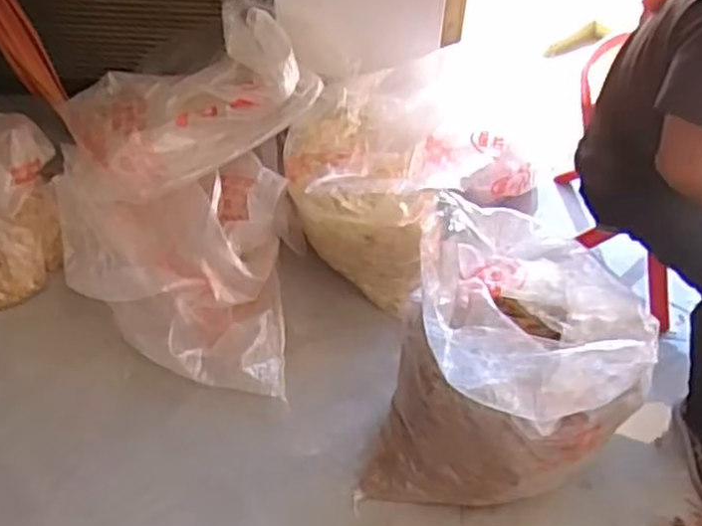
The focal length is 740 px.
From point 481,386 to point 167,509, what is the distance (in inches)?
24.30

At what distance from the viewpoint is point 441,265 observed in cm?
125.7

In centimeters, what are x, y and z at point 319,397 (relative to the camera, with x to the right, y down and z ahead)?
(-6.4, 26.7, 147.1)

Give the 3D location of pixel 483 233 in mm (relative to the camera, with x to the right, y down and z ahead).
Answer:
(239, -54, 1349)

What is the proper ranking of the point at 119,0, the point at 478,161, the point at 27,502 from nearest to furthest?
the point at 27,502
the point at 478,161
the point at 119,0

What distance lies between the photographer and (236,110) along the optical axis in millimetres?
1618

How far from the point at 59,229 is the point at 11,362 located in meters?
0.307

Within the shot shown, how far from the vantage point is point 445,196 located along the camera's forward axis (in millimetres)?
1295

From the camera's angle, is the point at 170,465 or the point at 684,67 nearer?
the point at 684,67

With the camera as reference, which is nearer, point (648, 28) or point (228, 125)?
point (648, 28)

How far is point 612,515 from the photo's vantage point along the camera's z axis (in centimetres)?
135.4

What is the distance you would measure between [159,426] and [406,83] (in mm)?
887

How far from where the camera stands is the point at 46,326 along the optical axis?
158.9 cm

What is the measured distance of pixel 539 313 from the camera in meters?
1.341

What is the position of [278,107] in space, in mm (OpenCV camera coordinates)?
(-159, -340, 1611)

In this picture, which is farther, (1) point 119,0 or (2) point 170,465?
(1) point 119,0

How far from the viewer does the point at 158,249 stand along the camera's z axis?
5.053 ft

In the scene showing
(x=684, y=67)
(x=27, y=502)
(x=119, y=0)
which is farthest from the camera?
(x=119, y=0)

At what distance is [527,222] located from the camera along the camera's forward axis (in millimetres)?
1342

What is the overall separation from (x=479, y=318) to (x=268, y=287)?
53.0 centimetres

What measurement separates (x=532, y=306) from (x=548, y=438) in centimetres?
25.9

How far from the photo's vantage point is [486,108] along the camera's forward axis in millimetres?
2652

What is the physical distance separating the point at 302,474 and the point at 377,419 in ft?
0.575
